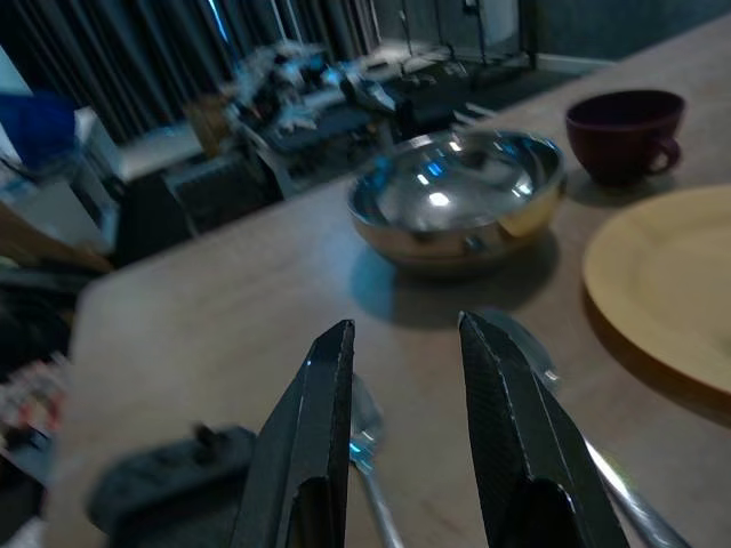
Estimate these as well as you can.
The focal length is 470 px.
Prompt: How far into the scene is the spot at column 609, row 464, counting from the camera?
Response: 21.9 centimetres

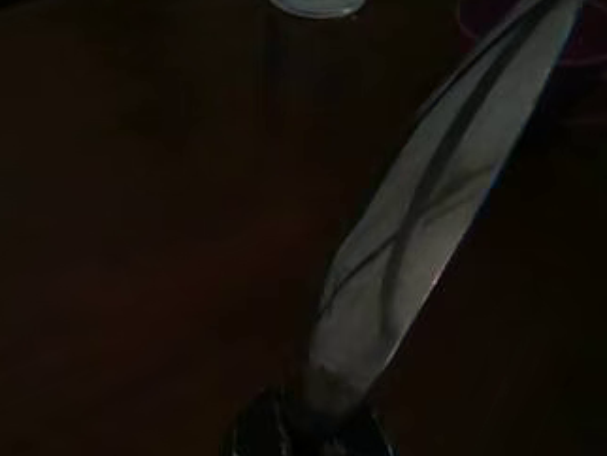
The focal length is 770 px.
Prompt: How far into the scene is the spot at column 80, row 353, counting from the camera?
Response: 32.1 centimetres

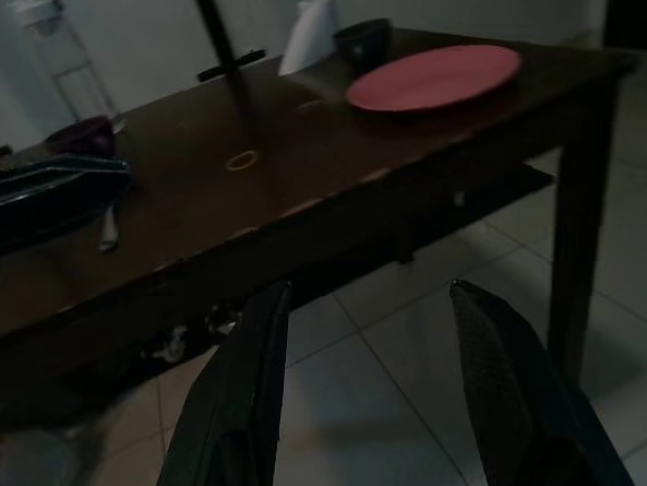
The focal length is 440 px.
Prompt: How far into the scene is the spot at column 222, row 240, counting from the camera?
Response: 37.8 centimetres

